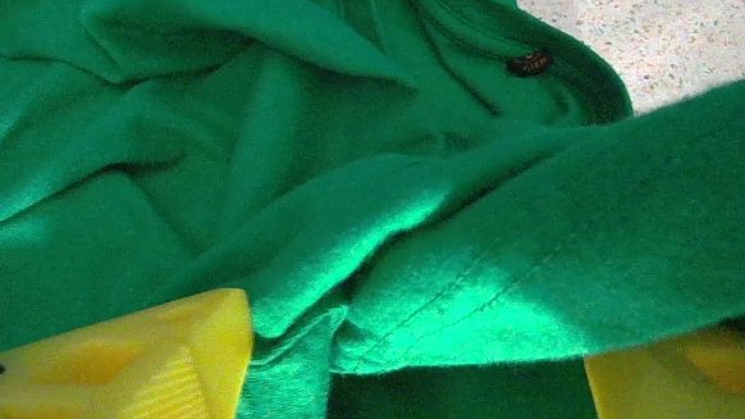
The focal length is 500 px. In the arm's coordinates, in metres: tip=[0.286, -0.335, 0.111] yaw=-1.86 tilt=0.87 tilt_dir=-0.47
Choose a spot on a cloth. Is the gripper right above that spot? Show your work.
Cloth: pixel (263, 30)
Spot straight below the gripper: (416, 320)
Offset right in the picture ≈ -0.041 m
Offset up in the picture ≈ 0.087 m
Picture right, in the arm's axes = (cos(yaw), sin(yaw)) = (cos(-1.86), sin(-1.86)) = (-0.285, -0.958)
Picture up, in the arm's axes = (-sin(yaw), cos(yaw)) = (0.958, -0.285)
Move = offset right · picture right + offset up · picture up = -0.041 · (-0.285, -0.958) + 0.087 · (0.958, -0.285) = (0.095, 0.014) m
Goal = tip + move = (0.286, -0.335) + (0.095, 0.014) = (0.381, -0.321) m
Length of the move = √(0.095² + 0.014²) = 0.096 m
Lined up (within 0.02 m)? 0.096 ≥ 0.02, so no
